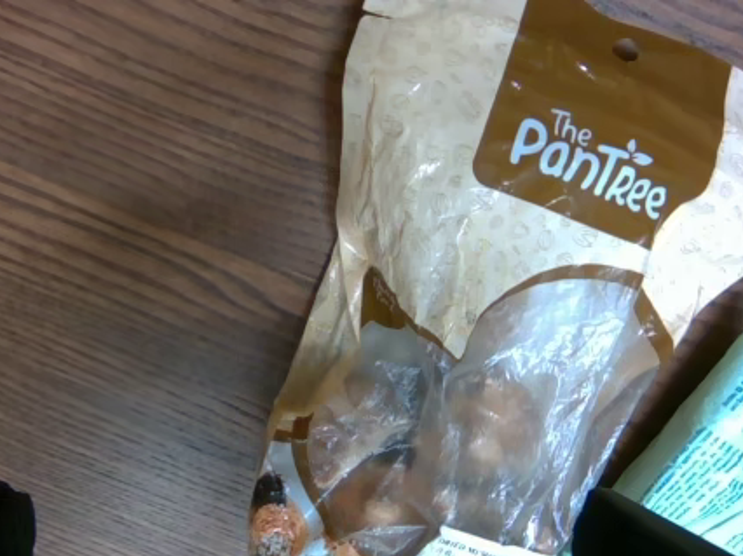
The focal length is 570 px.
Could the gripper sweep through the whole left half of the photo and hit the part of the Pantree snack bag at (x=579, y=166)? No
Would moving the gripper left in the camera's view bring it closer to the teal packet at (x=738, y=473)? No
